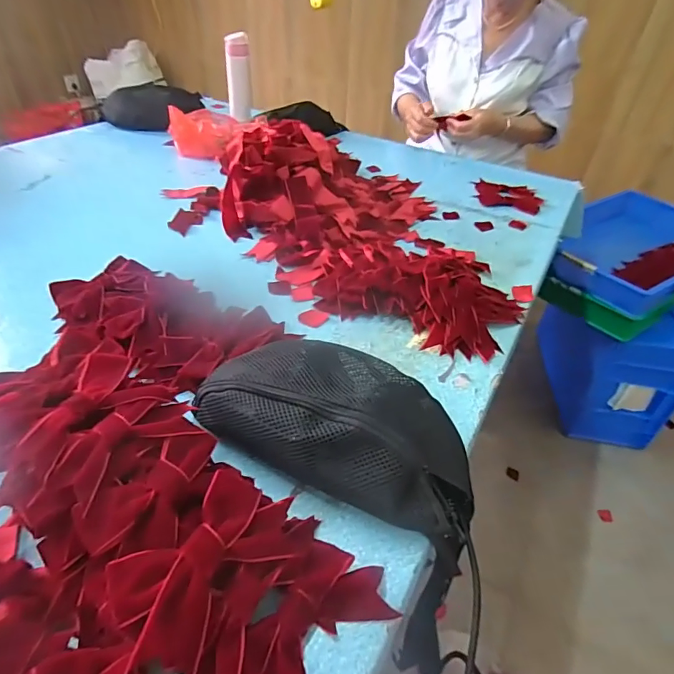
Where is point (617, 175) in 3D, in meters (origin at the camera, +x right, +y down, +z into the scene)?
(1.285, -0.738, 2.044)

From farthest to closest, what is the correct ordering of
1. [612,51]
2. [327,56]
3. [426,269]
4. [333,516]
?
[327,56] → [612,51] → [426,269] → [333,516]

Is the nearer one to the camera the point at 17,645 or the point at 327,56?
the point at 17,645

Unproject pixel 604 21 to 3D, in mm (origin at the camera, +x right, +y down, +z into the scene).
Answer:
(1040, -1226, 1734)

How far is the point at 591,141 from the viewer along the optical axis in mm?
2005

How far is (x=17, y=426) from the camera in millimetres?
375

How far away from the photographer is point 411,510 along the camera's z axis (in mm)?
381

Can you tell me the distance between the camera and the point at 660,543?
119.9 centimetres

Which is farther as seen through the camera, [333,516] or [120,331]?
[120,331]

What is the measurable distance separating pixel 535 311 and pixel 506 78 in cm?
78.4

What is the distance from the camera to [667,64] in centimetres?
171.7

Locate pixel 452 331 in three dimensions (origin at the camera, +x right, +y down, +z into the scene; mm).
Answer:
(151, -7, 584)

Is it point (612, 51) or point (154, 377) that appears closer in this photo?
point (154, 377)

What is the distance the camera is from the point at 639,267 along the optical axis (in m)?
1.28

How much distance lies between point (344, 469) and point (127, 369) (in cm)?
21.9

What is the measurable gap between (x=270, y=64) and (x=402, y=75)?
1417 mm

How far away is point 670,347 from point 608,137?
128.1 centimetres

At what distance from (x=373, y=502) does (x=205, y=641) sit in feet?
0.52

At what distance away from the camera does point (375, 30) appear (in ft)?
6.88

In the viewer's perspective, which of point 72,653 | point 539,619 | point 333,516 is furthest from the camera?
point 539,619

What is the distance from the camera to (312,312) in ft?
2.07

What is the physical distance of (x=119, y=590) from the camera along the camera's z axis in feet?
0.95

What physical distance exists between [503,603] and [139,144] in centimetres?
151.9
